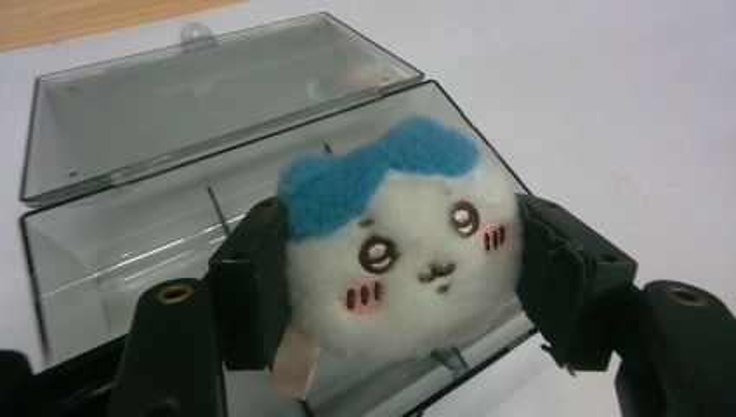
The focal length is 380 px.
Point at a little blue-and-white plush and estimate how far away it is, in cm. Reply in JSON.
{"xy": [405, 244], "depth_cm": 7.4}
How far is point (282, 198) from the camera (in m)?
0.08
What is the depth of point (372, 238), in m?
0.07
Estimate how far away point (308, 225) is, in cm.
7.6
